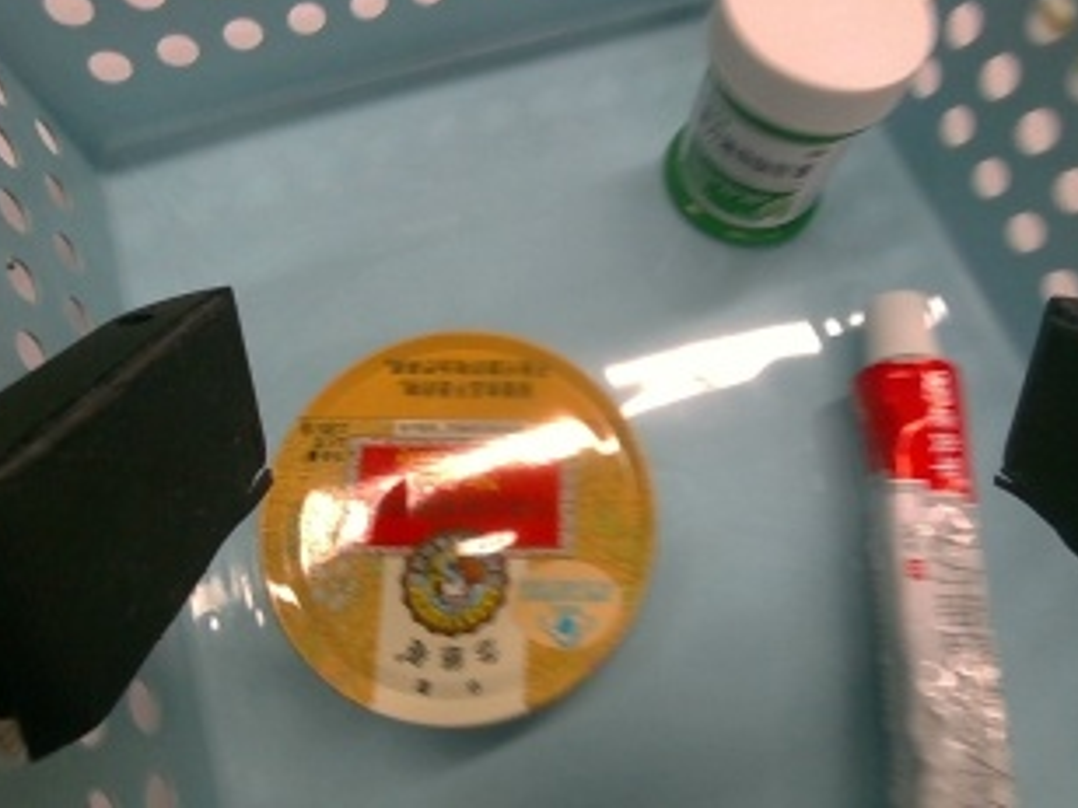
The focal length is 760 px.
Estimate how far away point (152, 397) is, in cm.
6.7
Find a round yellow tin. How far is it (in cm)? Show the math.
Position in the image: (460, 508)
Opposite edges: (265, 548), (648, 510)
Apparent size = √((648 - 265)² + (548 - 510)²) = 385 px
True size ≈ 6.6 cm
Depth = focal length × true size / apparent size = 760 × 6.6 / 385 = 13.0 cm
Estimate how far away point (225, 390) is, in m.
0.077
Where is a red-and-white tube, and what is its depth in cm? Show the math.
Position in the image: (943, 690)
Opposite edges: (877, 556), (978, 546)
Apparent size = √((978 - 877)² + (556 - 546)²) = 101 px
True size ≈ 1.8 cm
Depth = focal length × true size / apparent size = 760 × 1.8 / 101 = 13.5 cm
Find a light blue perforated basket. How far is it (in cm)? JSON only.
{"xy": [362, 141], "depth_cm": 18.6}
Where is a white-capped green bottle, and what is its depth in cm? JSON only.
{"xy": [820, 29], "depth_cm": 13.6}
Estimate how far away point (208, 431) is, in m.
0.074
